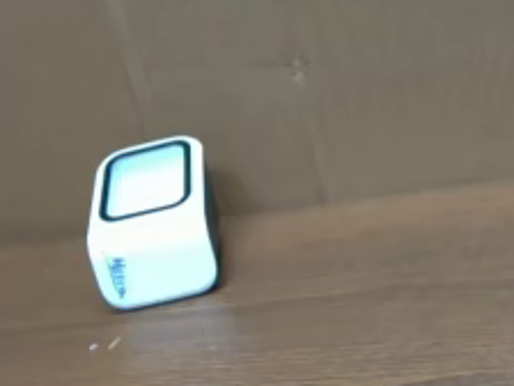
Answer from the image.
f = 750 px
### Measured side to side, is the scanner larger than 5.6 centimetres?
Yep.

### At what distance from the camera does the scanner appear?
Roughly 53.6 centimetres.

